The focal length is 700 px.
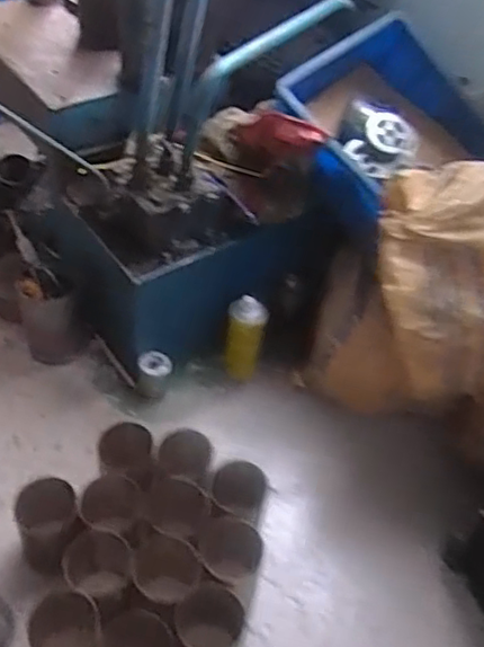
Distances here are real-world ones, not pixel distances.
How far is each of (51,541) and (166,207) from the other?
1.803ft

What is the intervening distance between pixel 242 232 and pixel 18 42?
22.39 inches

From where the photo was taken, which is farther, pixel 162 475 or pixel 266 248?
pixel 266 248

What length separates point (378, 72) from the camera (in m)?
1.298

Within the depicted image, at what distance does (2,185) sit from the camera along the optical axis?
1561 mm

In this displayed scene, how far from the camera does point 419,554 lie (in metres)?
1.109

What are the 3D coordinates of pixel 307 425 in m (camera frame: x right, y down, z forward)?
(0.121, 0.187, 1.285)

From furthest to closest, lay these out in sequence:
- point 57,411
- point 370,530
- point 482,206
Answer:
point 57,411 > point 370,530 > point 482,206

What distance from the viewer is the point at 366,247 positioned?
1247 mm

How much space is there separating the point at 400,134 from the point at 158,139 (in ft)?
1.400

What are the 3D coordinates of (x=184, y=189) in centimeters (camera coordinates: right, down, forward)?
(-9.8, -22.6, 117.2)

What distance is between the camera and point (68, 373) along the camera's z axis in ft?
4.344

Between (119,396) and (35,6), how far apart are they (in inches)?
32.90

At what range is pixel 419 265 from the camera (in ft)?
3.356

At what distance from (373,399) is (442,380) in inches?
9.28

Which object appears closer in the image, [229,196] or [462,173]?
[462,173]

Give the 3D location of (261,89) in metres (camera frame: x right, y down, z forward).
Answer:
(0.037, -0.438, 1.298)

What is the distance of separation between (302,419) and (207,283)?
12.59 inches

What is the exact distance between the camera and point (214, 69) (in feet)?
3.780

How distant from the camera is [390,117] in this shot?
1.233 meters

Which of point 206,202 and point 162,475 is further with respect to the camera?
point 206,202

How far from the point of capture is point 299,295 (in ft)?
4.330

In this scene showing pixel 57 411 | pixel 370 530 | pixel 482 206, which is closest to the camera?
pixel 482 206
